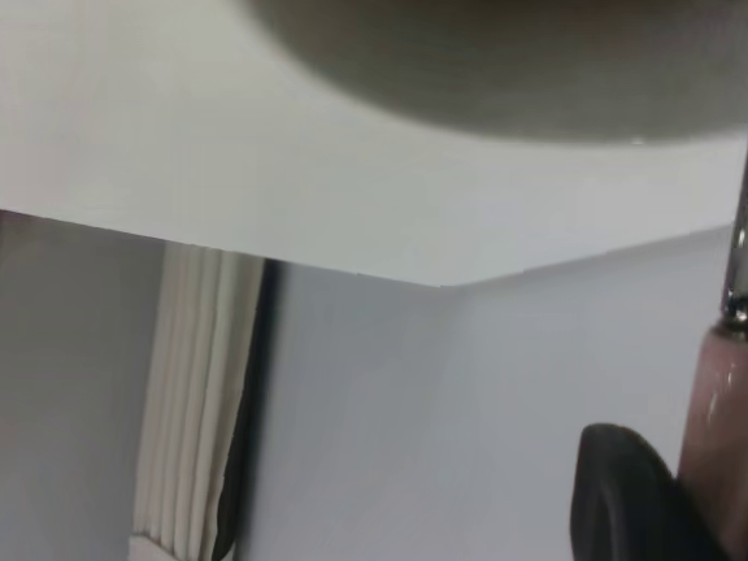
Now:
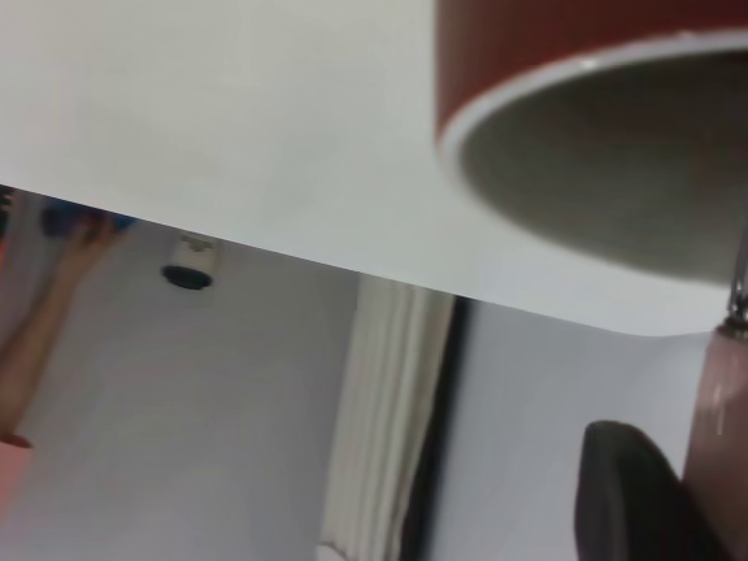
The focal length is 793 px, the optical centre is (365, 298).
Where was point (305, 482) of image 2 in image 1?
[113, 475]
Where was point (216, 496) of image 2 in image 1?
[11, 500]
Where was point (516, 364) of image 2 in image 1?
[326, 332]
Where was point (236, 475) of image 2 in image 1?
[34, 476]
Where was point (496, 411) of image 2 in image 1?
[309, 381]
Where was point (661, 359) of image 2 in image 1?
[461, 314]
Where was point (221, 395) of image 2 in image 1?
[11, 390]
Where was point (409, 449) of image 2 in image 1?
[223, 429]
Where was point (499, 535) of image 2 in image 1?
[317, 503]
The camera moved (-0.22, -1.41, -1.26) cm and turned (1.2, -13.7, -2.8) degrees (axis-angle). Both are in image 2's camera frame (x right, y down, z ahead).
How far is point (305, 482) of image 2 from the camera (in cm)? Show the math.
Match in image 1: (113, 475)
Lens distortion: small
Corrected for the turn = (113, 475) rotated by (-1.2, 13.7, 2.8) degrees = (302, 476)
Shift in y = 476 - 482 = -6 px, too small to triangulate
Depth: about 133.8 cm
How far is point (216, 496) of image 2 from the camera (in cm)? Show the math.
Match in image 1: (11, 500)
Lens distortion: small
Corrected for the turn = (11, 500) rotated by (-1.2, 13.7, 2.8) degrees = (210, 490)
Shift in x = 210 - 216 = -6 px, too small to triangulate
Depth: about 131.3 cm
